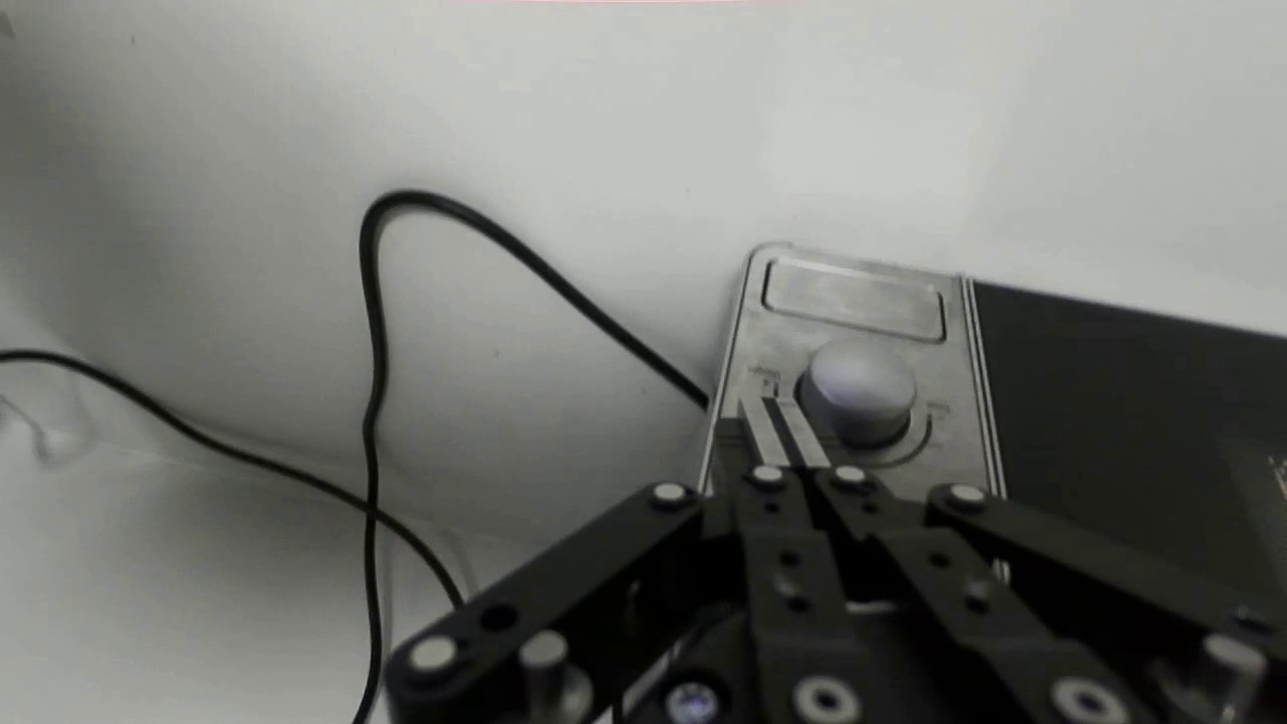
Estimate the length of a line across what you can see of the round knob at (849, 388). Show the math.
Physical size: about 3.1 cm
Edge pixels: (807, 367), (909, 418)
Size in pixels = sqrt((909 - 807)^2 + (418 - 367)^2) = 114 px
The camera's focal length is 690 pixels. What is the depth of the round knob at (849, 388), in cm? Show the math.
Distance from the camera = focal length * physical size / size in pixels = 690 * 3.1 / 114 = 18.8 cm
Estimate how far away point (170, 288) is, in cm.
39.2
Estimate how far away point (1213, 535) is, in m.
0.181
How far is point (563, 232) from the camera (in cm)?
29.6
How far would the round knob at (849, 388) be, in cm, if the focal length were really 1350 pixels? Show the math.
Distance from the camera = focal length * physical size / size in pixels = 1350 * 3.1 / 114 = 36.7 cm
